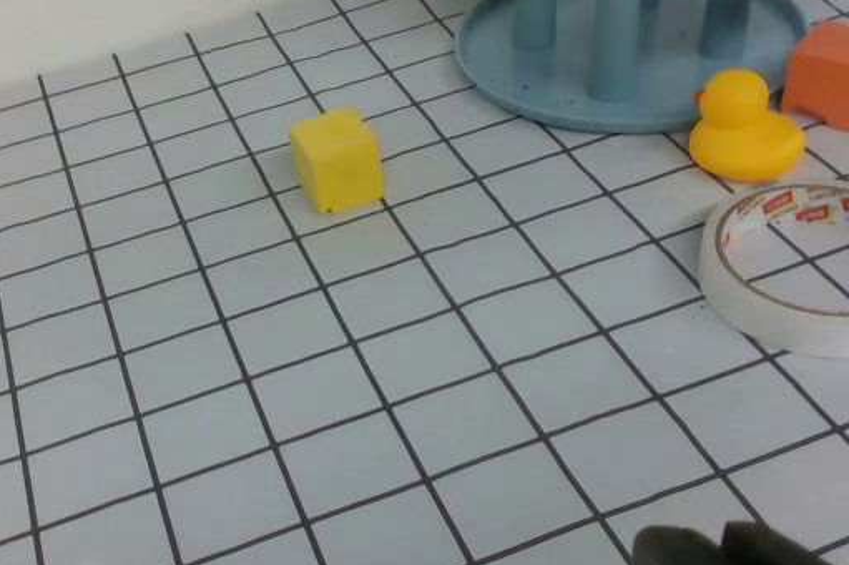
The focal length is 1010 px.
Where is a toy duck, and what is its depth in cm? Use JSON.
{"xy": [745, 123], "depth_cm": 46.3}
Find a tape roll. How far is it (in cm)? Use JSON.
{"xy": [791, 258], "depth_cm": 43.2}
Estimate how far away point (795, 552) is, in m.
0.104
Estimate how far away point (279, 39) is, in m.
0.631
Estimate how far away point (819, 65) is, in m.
0.480
